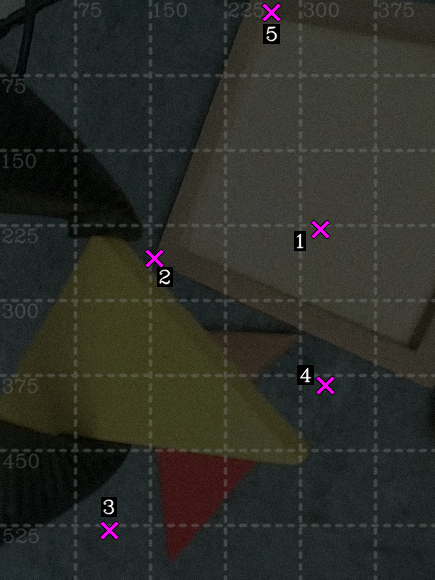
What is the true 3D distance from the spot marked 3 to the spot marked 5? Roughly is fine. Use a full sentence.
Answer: The distance separating the spot marked 3 and the spot marked 5 is roughly 9 inches.
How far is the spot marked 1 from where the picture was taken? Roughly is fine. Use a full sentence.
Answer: From the lens, the spot marked 1 is about 7 inches away.
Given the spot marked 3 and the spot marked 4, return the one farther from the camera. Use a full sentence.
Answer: Between the spot marked 3 and the spot marked 4, the more distant from the lens is the spot marked 3.
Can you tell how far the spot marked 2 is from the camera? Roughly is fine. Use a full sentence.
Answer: From the viewpoint of this photo, the spot marked 2 is 8 inches away.
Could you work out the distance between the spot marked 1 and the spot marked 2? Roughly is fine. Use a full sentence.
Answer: The distance from the spot marked 1 to the spot marked 2 is 3 inches.
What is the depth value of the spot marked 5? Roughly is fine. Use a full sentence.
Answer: The spot marked 5 lies at roughly 7 inches from the camera.
